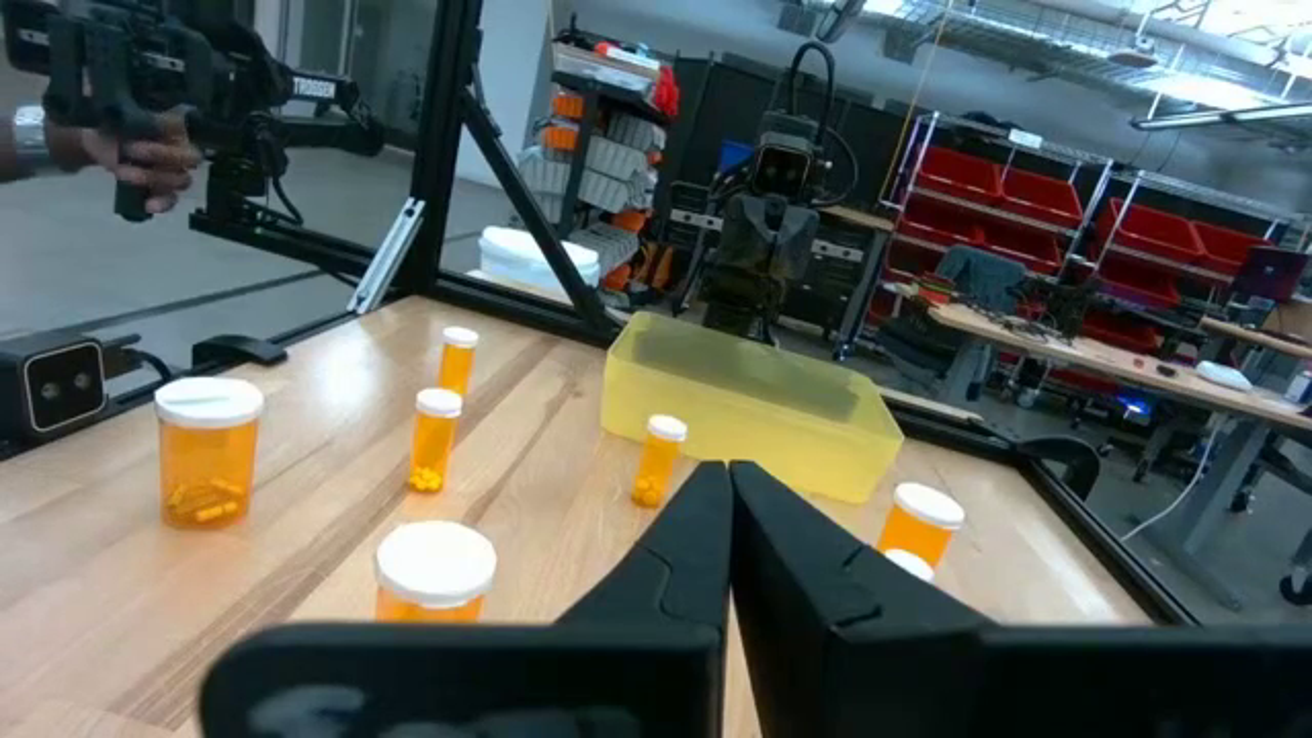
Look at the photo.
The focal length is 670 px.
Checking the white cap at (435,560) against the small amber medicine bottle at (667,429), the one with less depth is the white cap.
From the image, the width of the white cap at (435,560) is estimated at 44 mm.
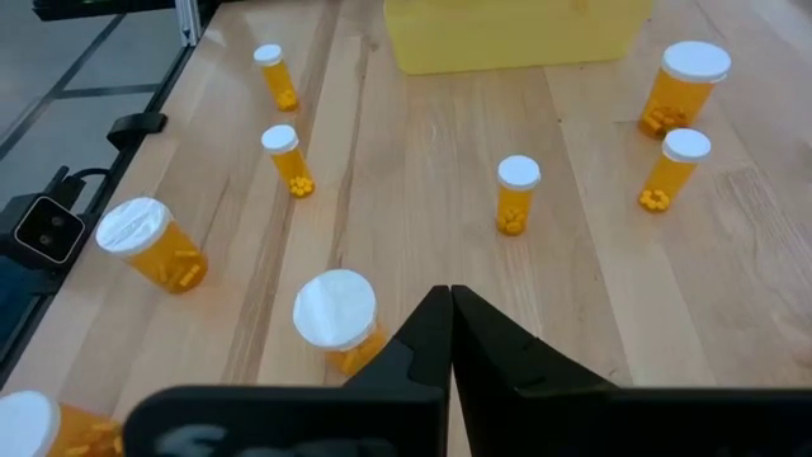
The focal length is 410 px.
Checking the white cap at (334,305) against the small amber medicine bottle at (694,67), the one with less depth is the white cap.
